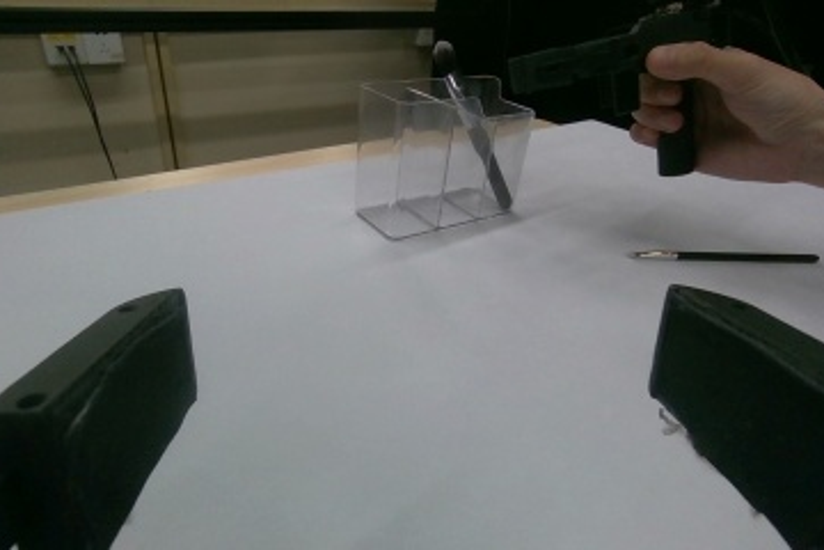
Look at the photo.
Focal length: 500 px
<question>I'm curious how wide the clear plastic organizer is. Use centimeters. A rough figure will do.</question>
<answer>13 centimeters</answer>
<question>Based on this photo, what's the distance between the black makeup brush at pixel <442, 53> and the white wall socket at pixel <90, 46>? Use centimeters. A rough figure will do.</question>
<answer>117 centimeters</answer>
